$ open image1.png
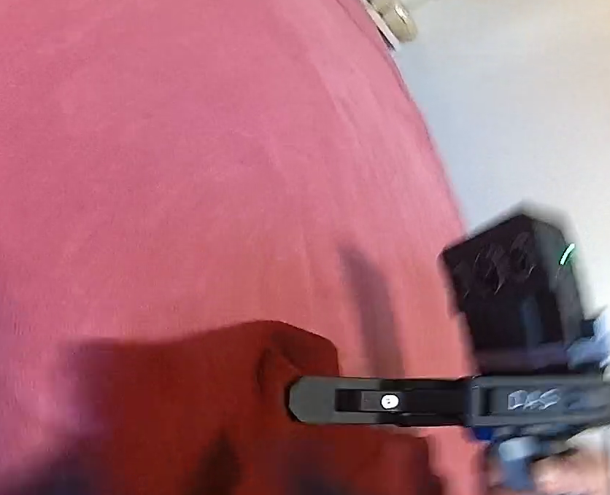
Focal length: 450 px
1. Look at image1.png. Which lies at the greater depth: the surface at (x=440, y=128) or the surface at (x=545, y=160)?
surface at (x=440, y=128)
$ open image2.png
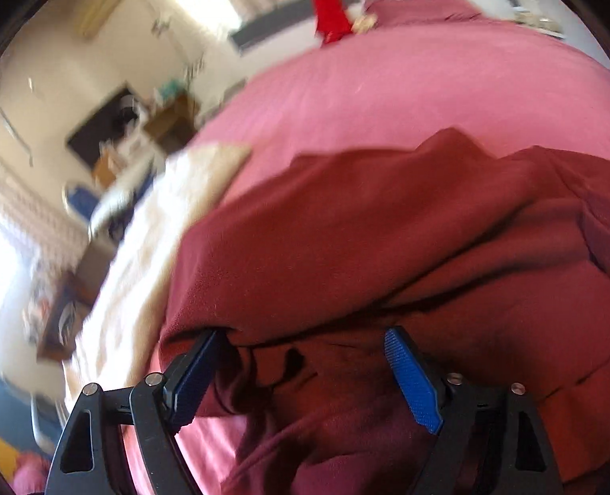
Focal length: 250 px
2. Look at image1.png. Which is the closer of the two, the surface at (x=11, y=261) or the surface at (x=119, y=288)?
surface at (x=11, y=261)
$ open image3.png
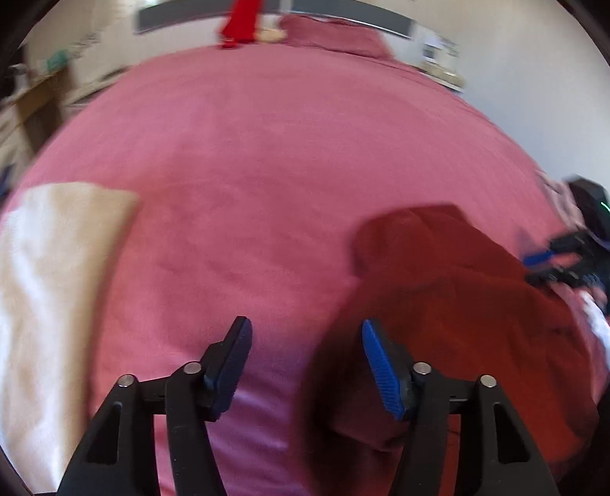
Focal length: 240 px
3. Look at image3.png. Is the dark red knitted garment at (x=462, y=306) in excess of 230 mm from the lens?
Nope
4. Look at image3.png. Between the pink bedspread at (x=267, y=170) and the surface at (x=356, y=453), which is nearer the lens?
surface at (x=356, y=453)
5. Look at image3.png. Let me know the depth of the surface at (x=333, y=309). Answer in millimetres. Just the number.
164
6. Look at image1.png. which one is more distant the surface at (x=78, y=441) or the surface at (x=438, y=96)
surface at (x=438, y=96)
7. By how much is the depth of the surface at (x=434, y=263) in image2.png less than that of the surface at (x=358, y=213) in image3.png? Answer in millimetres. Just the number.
110
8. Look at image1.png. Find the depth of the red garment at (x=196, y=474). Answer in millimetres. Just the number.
164
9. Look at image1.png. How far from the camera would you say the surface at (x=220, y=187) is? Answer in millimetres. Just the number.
251
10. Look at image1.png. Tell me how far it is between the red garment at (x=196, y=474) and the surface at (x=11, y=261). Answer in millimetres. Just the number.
113
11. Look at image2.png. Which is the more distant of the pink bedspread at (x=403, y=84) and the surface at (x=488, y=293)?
pink bedspread at (x=403, y=84)
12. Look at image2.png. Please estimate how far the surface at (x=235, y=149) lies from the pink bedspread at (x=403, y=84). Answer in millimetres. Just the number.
227
